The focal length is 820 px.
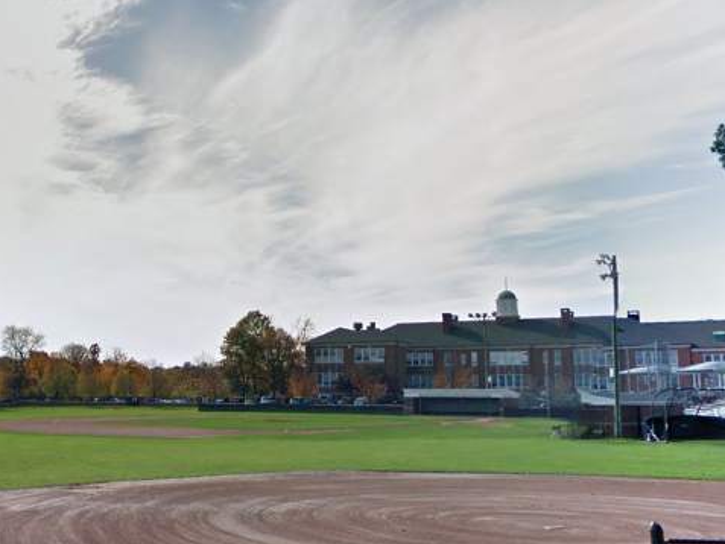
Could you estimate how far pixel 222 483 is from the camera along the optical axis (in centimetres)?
2553

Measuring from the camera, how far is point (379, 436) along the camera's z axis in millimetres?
49875

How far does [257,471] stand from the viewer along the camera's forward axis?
95.1 feet

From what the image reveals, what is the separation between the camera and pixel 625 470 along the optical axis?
3042 centimetres

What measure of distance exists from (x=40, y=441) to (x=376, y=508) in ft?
97.0

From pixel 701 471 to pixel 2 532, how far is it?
930 inches

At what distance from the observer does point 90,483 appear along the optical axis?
2512 cm

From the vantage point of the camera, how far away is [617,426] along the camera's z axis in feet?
156

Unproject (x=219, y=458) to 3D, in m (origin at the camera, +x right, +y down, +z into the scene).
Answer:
(-6.23, 7.94, 34.51)

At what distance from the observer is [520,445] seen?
42.0m

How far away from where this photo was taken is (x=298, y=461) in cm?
3315

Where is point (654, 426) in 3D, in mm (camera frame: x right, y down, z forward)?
(15954, 8619, 47293)

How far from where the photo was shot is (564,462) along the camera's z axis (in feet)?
109

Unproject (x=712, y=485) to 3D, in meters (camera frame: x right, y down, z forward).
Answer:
(10.80, 6.72, 26.82)
